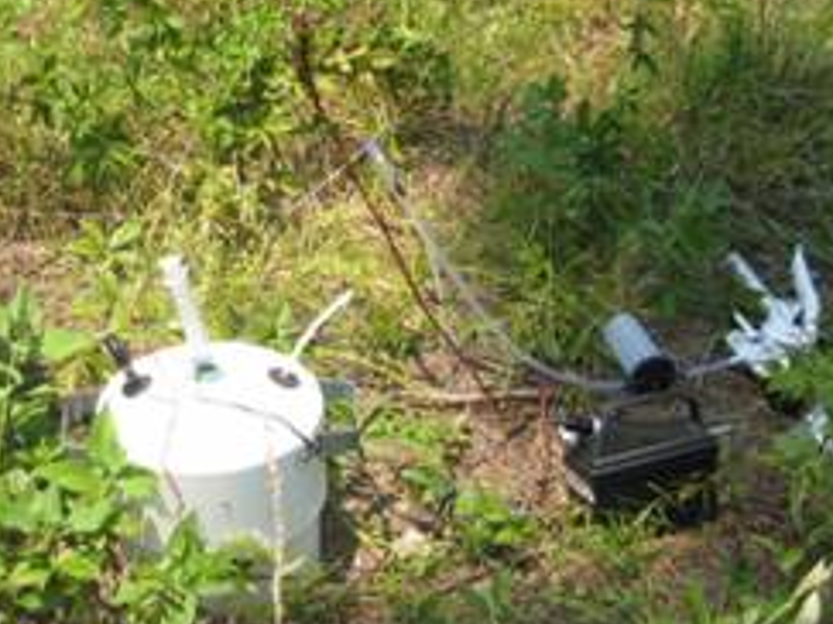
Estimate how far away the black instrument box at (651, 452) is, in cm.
234.8
